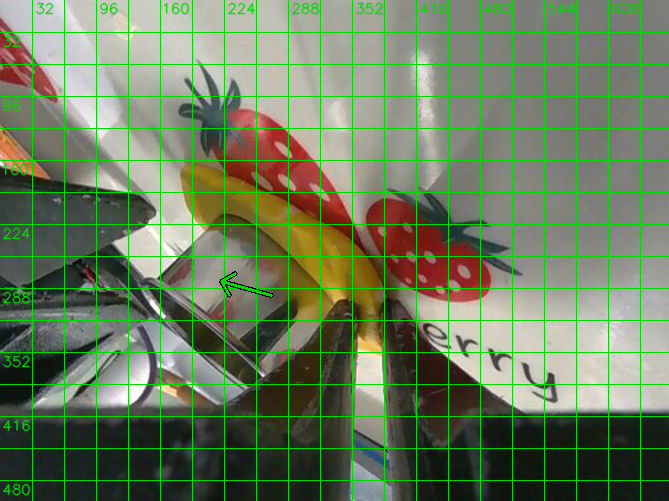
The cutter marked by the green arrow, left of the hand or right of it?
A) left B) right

A

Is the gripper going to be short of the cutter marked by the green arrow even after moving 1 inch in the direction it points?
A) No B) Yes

A

